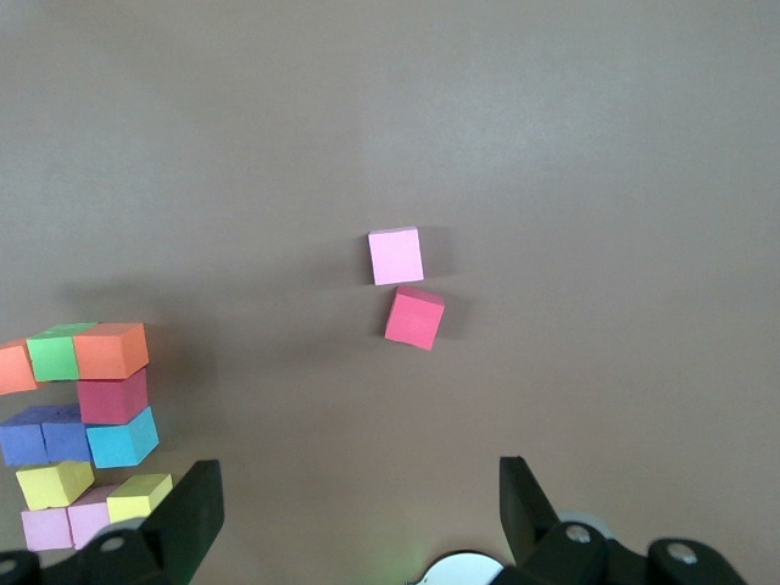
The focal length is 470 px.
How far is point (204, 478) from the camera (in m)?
0.15
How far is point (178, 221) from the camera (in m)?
0.62
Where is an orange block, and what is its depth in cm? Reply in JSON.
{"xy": [112, 352], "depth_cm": 60.3}
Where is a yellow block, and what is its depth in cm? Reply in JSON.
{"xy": [50, 486], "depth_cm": 64.9}
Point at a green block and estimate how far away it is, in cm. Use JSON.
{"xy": [53, 352], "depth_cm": 60.6}
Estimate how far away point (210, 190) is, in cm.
61.2
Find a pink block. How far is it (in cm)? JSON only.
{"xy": [418, 310], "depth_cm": 58.0}
